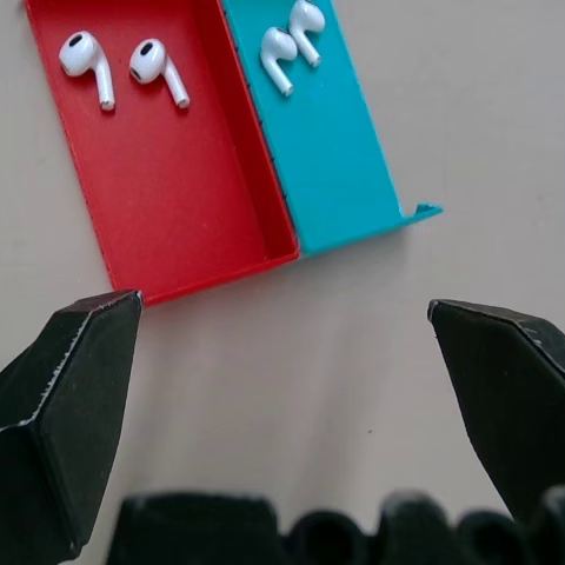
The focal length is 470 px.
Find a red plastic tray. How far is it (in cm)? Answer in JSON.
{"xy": [183, 191], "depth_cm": 20.1}
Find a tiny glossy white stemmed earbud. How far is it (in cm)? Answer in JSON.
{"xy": [80, 55], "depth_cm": 18.3}
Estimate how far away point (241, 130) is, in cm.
19.8
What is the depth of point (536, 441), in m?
0.07
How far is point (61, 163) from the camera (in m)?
0.19
